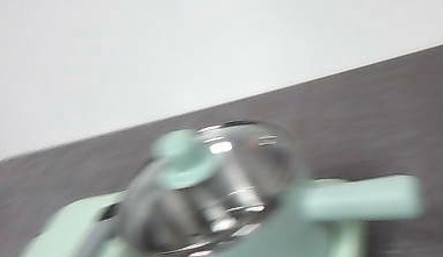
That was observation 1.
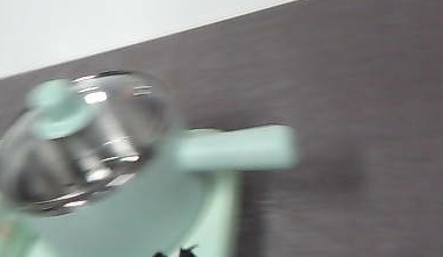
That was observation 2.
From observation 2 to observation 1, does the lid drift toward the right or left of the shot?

Right.

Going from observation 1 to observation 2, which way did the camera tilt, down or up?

Down.

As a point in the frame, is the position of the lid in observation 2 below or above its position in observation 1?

Above.

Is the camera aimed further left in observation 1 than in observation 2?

Yes.

